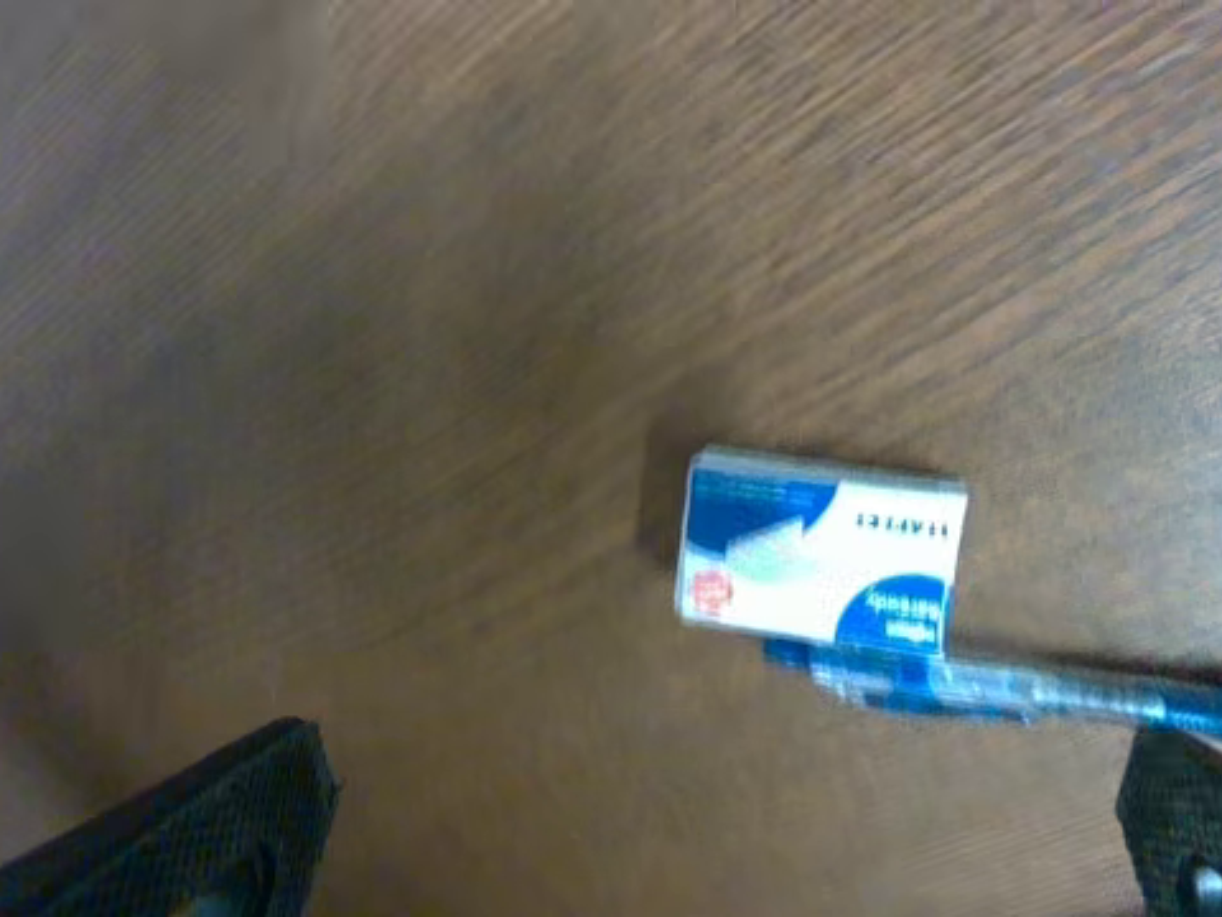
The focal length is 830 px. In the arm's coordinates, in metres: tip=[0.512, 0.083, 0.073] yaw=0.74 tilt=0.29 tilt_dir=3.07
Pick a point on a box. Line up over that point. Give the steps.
Box: at (818, 546)
Where the gripper would land: (797, 569)
Gap right in the picture: about 0.004 m
Gap up in the picture: about 0.004 m
Picture right, in the arm's axes = (cos(yaw), sin(yaw)) = (cos(0.74), sin(0.74)) = (0.738, 0.674)
Picture up, in the arm's axes = (-sin(yaw), cos(yaw)) = (-0.674, 0.738)
Move = gap right * picture right + gap up * picture up = 0.004 * (0.738, 0.674) + 0.004 * (-0.674, 0.738) = (0.000, 0.006) m
Target = tip + move = (0.512, 0.083) + (0.000, 0.006) = (0.512, 0.089) m
Length of the move = sqrt(0.000^2 + 0.006^2) = 0.006 m
Lined up to begin with (within 0.02 m)? 0.006 < 0.02, so yes
